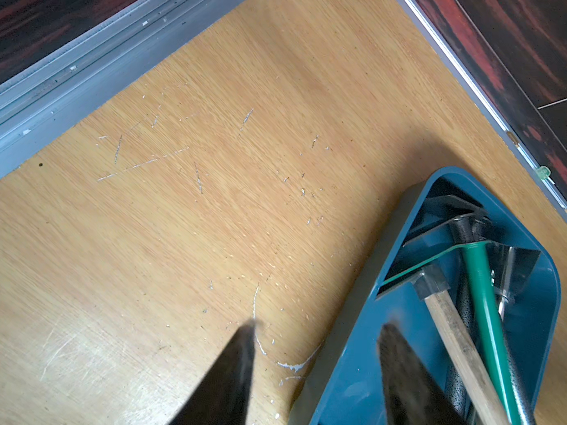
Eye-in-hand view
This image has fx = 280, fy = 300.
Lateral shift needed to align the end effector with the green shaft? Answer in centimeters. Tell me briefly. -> 19.7 centimeters to the right or so.
